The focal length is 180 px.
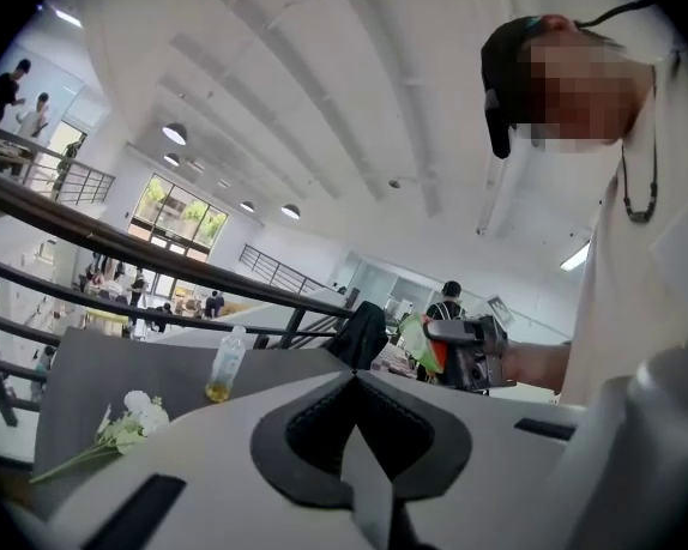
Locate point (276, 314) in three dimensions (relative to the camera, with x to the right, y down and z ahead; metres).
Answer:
(-1.069, 0.617, 2.743)

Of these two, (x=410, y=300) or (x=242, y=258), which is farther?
(x=242, y=258)

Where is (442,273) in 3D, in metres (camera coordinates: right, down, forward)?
(2.097, -0.036, 3.544)

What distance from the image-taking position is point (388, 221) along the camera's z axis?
458.2cm

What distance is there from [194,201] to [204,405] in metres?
7.828

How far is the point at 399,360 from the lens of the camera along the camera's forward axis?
1684 millimetres

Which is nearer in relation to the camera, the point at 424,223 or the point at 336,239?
the point at 424,223

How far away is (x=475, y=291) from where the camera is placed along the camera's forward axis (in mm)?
3088

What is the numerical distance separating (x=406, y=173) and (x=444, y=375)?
388.3 centimetres

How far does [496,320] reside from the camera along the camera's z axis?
22.4 centimetres

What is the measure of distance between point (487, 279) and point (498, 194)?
171.2 cm

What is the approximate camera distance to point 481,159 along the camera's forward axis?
1989 millimetres

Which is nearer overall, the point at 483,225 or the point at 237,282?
the point at 237,282

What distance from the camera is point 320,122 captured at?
114.39 inches

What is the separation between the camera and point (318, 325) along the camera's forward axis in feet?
11.106

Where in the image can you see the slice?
(421, 343)

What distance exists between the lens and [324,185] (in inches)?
189.93

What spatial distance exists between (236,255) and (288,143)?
16.239ft
